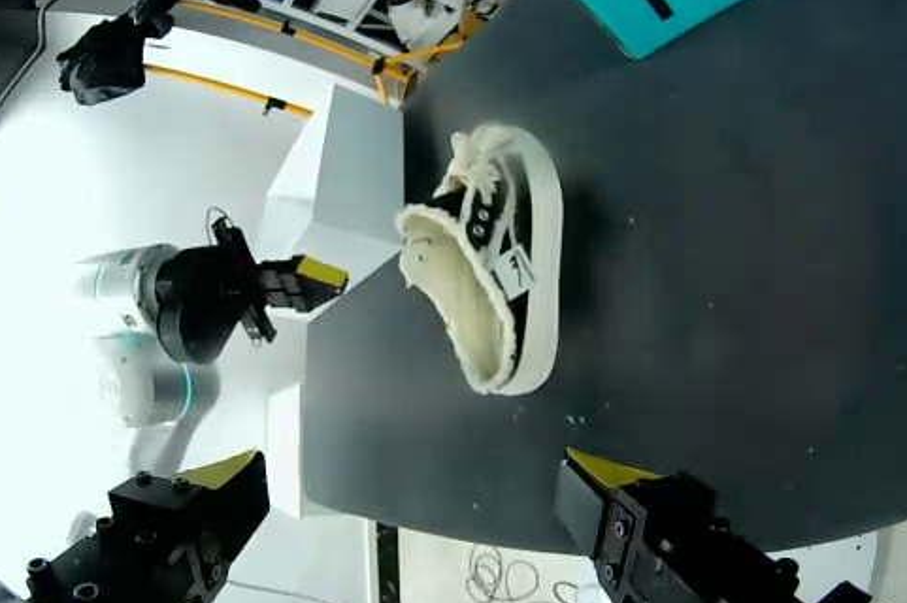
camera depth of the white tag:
11.9 inches
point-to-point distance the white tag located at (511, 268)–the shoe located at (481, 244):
1.2 inches
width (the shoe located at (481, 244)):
5.5 inches
